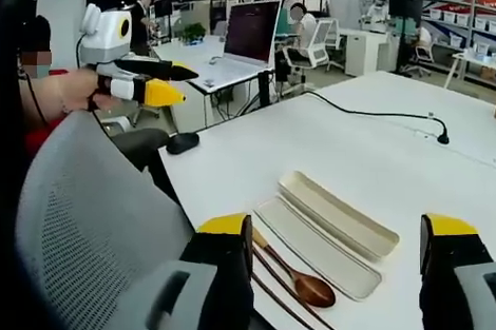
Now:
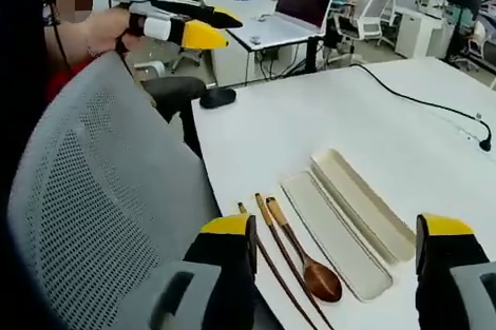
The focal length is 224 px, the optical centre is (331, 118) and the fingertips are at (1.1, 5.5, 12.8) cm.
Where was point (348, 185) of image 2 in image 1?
[318, 200]
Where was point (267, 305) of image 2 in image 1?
[266, 320]
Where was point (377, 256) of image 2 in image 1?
[359, 258]
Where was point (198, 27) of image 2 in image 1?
[158, 86]
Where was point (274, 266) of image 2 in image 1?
[263, 283]
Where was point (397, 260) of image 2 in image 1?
[379, 257]
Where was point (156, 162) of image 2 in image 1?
[134, 211]
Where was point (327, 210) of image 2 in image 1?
[303, 227]
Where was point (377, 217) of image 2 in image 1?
[351, 223]
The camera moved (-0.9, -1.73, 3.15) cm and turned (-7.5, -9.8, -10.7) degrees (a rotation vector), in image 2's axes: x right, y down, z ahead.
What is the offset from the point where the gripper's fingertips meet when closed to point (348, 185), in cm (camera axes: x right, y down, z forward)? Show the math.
Same point in image 1: (318, 200)
Lens distortion: too large to triangulate
Estimated depth ≈ 36.9 cm
Right of the camera ≈ 2.9 cm
Down from the camera ≈ 11.4 cm
From the fingertips = (right, down, depth) − fingertips = (2.9, 11.4, 36.9) − (1.1, 5.5, 12.8) = (1.8, 5.9, 24.1) cm
Is that point where the fingertips would close? no
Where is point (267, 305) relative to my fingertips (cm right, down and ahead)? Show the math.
Same point in image 1: (266, 320)
Lens distortion: too large to triangulate
Estimated depth ≈ 19.3 cm
Right of the camera ≈ -7.8 cm
Down from the camera ≈ 22.9 cm
From the fingertips = (right, down, depth) − fingertips = (-7.8, 22.9, 19.3) − (1.1, 5.5, 12.8) = (-8.9, 17.4, 6.5) cm
Is that point where the fingertips would close? no
